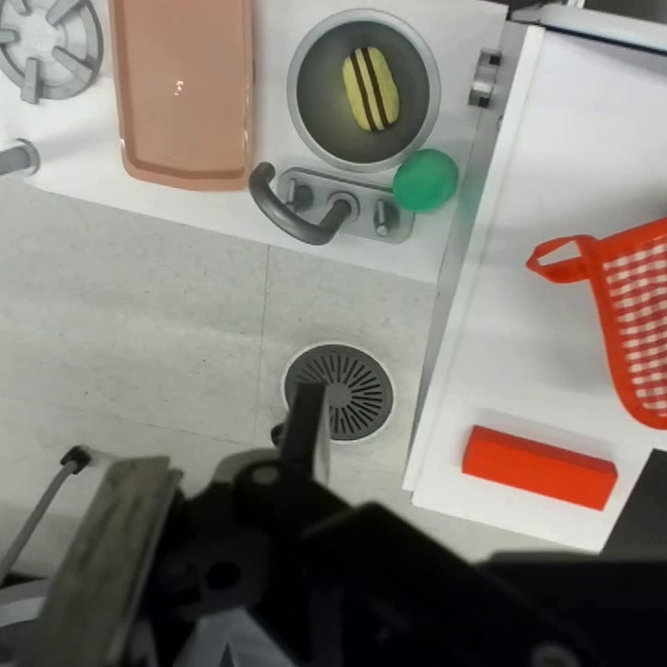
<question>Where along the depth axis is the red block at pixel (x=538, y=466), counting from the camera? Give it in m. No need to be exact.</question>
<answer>Its depth is about 0.42m.</answer>
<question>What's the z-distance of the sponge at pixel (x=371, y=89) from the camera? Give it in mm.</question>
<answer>Estimated at 716mm.</answer>
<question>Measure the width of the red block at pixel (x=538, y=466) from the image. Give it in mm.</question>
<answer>Close to 32mm.</answer>
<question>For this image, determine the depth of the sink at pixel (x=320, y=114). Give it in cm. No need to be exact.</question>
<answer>Somewhere near 74cm.</answer>
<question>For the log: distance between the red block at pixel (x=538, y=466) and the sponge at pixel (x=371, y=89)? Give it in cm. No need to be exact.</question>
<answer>It comes to 46cm.</answer>
